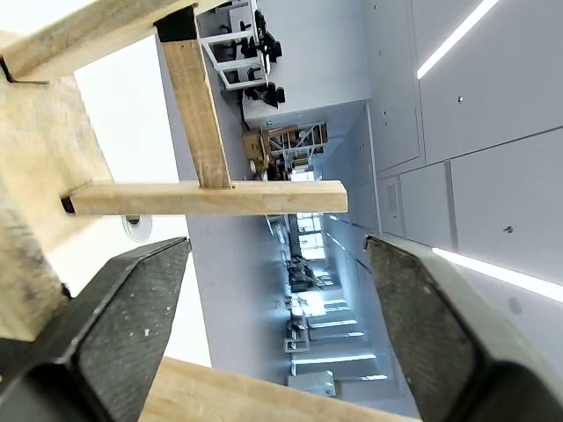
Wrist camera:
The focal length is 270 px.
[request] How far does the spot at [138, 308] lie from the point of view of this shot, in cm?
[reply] 6.8 cm
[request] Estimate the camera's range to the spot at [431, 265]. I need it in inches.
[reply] 2.6 in
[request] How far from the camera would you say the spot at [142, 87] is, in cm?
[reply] 31.0 cm
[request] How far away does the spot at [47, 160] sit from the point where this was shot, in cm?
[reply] 18.4 cm
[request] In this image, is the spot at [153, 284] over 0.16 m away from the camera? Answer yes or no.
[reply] No
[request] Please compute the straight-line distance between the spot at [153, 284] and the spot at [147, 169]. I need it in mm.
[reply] 267 mm
